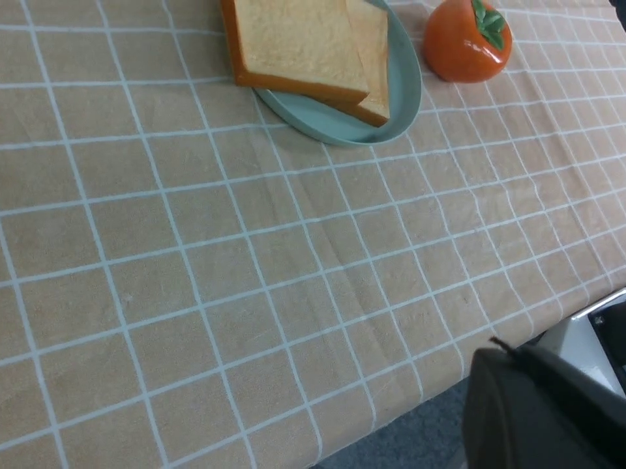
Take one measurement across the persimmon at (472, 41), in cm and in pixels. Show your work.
Real span ~ 8.3 cm
Edge pixels: (424, 41), (512, 41)
Span in pixels = 512 - 424 = 88 px
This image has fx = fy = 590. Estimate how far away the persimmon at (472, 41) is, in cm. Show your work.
Depth = focal length * real span / span in pixels = 590 * 8.3 / 88 = 55.6 cm
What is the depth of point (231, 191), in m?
0.404
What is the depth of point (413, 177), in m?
0.504
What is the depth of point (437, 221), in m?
0.499
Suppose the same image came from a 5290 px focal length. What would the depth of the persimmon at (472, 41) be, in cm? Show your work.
Depth = focal length * real span / span in pixels = 5290 * 8.3 / 88 = 498.9 cm
